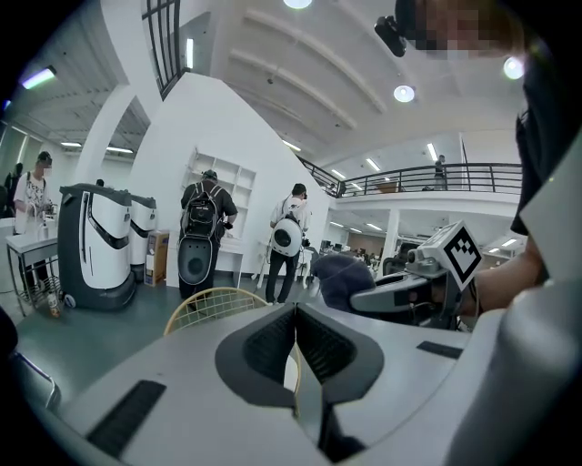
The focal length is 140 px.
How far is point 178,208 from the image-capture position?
166.6 centimetres

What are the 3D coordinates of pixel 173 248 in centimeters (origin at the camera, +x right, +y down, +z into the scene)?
(-146.8, 17.1, 137.9)

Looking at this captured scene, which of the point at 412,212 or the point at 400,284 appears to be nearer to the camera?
the point at 400,284

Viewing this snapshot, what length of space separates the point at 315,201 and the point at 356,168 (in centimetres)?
510.7

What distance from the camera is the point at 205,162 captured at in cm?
174.2

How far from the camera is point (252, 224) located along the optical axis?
7.457 feet

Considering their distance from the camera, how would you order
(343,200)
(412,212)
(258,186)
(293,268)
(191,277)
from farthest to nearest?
(343,200), (412,212), (258,186), (293,268), (191,277)

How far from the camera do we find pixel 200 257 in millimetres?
1202

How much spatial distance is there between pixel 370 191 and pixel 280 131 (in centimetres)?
487.6

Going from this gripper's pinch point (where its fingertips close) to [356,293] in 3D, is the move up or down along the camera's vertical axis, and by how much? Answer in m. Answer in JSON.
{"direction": "down", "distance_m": 0.030}

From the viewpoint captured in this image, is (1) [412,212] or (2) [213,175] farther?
(1) [412,212]

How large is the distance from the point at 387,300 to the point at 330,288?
3.14 inches

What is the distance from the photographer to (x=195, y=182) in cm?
172.2

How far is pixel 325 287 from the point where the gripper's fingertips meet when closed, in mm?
97

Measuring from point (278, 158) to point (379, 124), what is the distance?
4266mm

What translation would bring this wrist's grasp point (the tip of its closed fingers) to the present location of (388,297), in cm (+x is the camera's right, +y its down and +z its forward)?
(11.4, 2.5, 3.5)

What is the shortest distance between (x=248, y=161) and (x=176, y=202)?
1.31m

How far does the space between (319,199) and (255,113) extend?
2226 millimetres

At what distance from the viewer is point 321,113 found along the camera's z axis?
13.529 ft

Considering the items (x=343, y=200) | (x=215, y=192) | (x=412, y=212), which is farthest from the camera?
(x=343, y=200)

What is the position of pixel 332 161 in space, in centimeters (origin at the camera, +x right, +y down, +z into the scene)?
(189.5, -349.6, 593.7)

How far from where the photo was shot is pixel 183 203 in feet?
3.91

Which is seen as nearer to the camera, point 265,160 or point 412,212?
point 265,160

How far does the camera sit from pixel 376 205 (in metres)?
3.79

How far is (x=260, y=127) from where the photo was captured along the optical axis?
2.16 meters

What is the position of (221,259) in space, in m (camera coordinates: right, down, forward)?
(-1.219, 0.427, 2.190)

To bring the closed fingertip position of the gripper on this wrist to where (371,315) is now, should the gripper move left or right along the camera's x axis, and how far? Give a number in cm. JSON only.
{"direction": "right", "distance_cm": 10.6}
